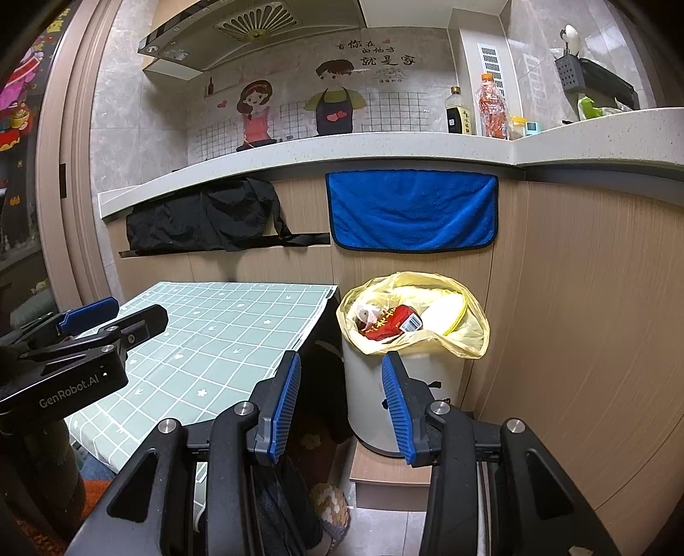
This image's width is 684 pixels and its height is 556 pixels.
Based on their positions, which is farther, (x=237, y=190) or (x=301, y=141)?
(x=237, y=190)

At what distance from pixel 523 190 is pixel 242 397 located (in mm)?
607

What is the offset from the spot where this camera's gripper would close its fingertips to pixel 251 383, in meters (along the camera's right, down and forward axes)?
(-0.119, 0.087, 0.188)

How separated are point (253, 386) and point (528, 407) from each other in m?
0.467

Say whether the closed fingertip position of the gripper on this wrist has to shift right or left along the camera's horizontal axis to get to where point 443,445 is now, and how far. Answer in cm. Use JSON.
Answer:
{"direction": "right", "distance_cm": 2.8}

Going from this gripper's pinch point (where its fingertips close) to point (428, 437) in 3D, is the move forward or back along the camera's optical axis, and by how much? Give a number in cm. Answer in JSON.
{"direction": "back", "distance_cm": 6.2}

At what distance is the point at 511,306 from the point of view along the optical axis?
1.616 ft

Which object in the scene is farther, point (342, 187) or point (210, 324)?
point (342, 187)

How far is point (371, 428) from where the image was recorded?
0.455 m

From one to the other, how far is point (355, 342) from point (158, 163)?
1.283 m

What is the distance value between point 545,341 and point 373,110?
1.025 m

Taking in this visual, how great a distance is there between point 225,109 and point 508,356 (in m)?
1.516

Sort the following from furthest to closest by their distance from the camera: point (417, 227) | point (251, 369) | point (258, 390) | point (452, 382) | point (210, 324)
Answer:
point (417, 227), point (210, 324), point (452, 382), point (251, 369), point (258, 390)

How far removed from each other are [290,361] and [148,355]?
16.55 inches

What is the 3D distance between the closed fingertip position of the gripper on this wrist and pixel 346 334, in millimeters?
284

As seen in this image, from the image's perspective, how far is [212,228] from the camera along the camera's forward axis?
59.5 cm

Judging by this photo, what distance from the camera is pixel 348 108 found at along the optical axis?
0.919 metres

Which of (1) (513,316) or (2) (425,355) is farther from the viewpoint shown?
(1) (513,316)

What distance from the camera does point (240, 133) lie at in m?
1.046

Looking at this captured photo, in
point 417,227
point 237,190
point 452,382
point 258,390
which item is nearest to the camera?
point 258,390

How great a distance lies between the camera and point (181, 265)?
705 mm

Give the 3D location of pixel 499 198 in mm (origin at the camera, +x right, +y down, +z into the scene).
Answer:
(334, -192, 455)

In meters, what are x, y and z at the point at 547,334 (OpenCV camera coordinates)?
(0.343, 0.074, 0.332)

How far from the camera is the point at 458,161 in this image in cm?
45.1

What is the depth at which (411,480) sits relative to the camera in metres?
0.410

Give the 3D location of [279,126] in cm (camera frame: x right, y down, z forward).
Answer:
(-27.7, -74.0, 100.5)

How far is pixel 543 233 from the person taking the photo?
0.348m
